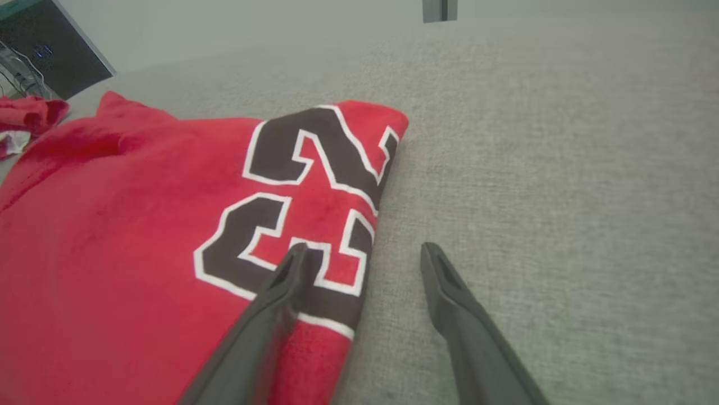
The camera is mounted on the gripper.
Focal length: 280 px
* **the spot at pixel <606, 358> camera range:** 3.3 inches
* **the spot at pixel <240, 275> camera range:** 4.1 inches
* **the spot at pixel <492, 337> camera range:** 2.6 inches
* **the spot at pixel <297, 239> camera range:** 4.3 inches
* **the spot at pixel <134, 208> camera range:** 4.9 inches
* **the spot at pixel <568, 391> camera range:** 3.2 inches
